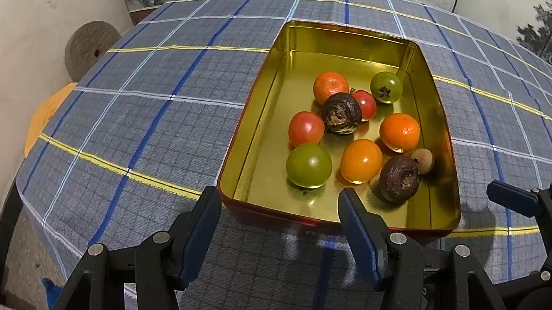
Operator: With the gripper opened to 7 cm, will the green tomato at (x=308, y=164) fit between the fingers?
[1] Yes
[2] No
Robot: 1
Operator: Compared to 7.2 cm, is the dark fruit at (x=342, y=114) wider?
[1] No
[2] Yes
Robot: 1
Operator: How far into the scene is the orange at (x=400, y=131), counting from the camera?
[1] 8.0 cm
[2] 12.4 cm
[3] 5.2 cm
[4] 19.2 cm
Robot: 4
